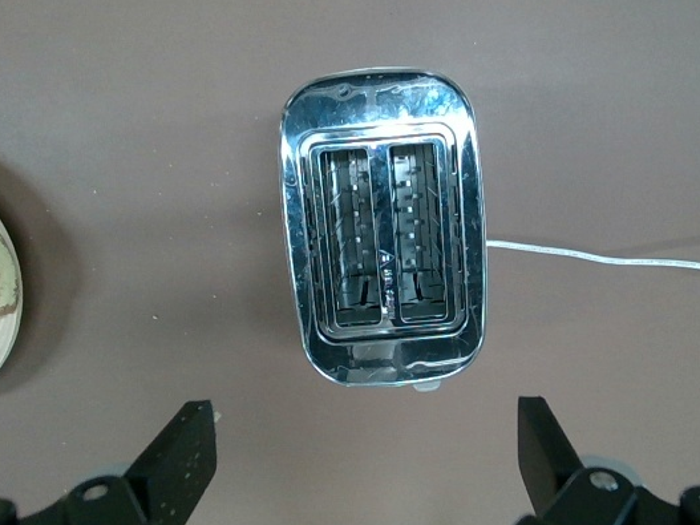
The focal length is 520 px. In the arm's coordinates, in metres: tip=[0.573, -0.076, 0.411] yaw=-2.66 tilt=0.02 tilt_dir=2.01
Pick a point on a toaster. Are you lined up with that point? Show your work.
Toaster: pixel (381, 233)
Where the gripper would land: (383, 255)
Error right in the image ≈ -0.001 m
Error up in the image ≈ 0.017 m
Image right, in the arm's axes = (cos(yaw), sin(yaw)) = (cos(-2.66), sin(-2.66)) = (-0.886, -0.463)
Image up, in the arm's axes = (-sin(yaw), cos(yaw)) = (0.463, -0.886)
Move = error right × image right + error up × image up = -0.001 × (-0.886, -0.463) + 0.017 × (0.463, -0.886) = (0.009, -0.015) m
Target = tip + move = (0.573, -0.076) + (0.009, -0.015) = (0.582, -0.091) m
Distance to move = √(0.009² + (-0.015)²) = 0.017 m
Lined up (within 0.02 m)? 0.017 < 0.02, so yes
